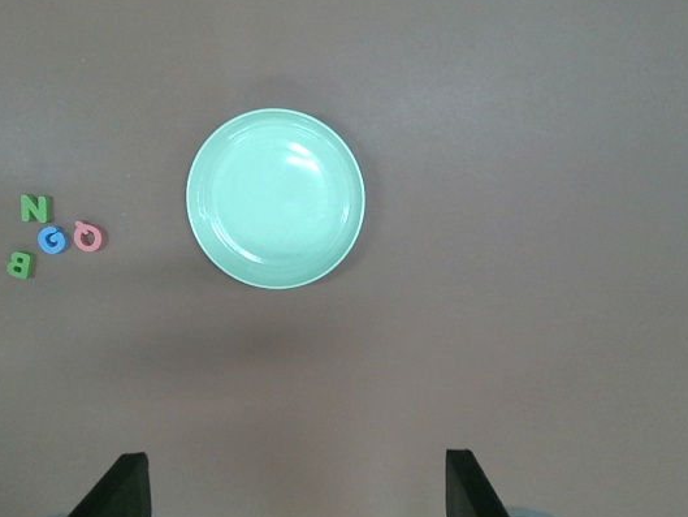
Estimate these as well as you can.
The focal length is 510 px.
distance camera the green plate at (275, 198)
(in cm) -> 58.0 centimeters
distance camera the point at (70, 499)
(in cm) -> 64.3 centimeters
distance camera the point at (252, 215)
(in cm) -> 58.2 centimeters
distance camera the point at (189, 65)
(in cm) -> 55.8 centimeters
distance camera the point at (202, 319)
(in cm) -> 60.5 centimeters
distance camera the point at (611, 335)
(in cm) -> 61.2 centimeters
